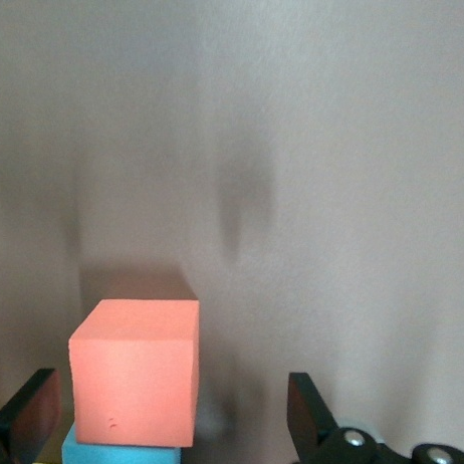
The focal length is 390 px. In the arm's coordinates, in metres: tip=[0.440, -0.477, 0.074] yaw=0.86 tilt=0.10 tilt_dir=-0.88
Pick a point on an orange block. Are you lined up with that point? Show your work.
Orange block: pixel (136, 370)
Spot straight below the gripper: (178, 365)
Error right in the image ≈ -0.021 m
Error up in the image ≈ -0.002 m
Image right, in the arm's axes = (cos(yaw), sin(yaw)) = (cos(0.86), sin(0.86)) = (0.652, 0.758)
Image up, in the arm's axes = (-sin(yaw), cos(yaw)) = (-0.758, 0.652)
Move = error right × image right + error up × image up = -0.021 × (0.652, 0.758) + (-0.002) × (-0.758, 0.652) = (-0.012, -0.017) m
Target = tip + move = (0.440, -0.477) + (-0.012, -0.017) = (0.428, -0.494) m
Distance to move = √((-0.012)² + (-0.017)²) = 0.021 m
Lined up (within 0.02 m)? 0.021 ≥ 0.02, so no
